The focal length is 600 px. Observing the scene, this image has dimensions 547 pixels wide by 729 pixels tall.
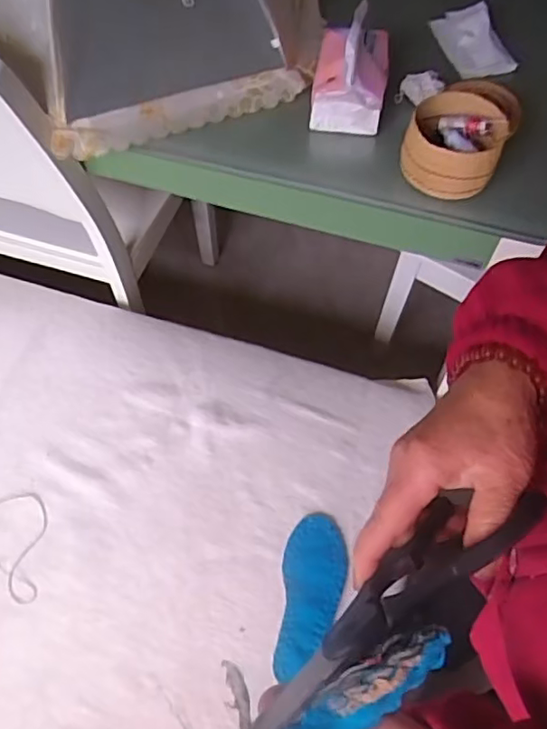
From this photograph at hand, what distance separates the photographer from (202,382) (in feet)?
3.26

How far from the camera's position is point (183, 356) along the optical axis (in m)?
1.03

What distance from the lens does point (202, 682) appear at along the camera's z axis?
772mm

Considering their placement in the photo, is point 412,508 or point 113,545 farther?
point 113,545

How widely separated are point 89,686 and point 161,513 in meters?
0.23

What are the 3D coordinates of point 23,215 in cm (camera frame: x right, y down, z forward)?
(-45.5, -27.3, 108.0)

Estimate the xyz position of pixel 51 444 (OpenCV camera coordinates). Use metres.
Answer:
(-0.347, 0.125, 0.936)

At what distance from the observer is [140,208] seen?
3.752 ft

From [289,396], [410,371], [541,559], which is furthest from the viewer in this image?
[410,371]

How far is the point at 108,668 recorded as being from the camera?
2.532 ft

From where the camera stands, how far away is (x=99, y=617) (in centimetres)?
80.0

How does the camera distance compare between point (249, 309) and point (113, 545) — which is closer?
point (113, 545)

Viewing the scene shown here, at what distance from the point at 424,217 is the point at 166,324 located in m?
0.53

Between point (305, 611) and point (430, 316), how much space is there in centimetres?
90.0

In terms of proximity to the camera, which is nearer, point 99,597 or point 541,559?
point 541,559

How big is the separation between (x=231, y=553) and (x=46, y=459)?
12.65 inches

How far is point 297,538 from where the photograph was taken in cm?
85.8

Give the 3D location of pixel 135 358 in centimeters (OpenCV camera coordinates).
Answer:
(-23.8, -1.2, 102.6)

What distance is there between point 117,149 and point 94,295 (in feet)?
1.39

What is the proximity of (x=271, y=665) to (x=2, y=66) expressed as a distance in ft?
2.58

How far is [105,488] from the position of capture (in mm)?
891

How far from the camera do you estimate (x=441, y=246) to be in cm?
76.2

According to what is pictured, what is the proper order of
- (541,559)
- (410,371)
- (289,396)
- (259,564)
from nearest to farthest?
1. (541,559)
2. (259,564)
3. (289,396)
4. (410,371)
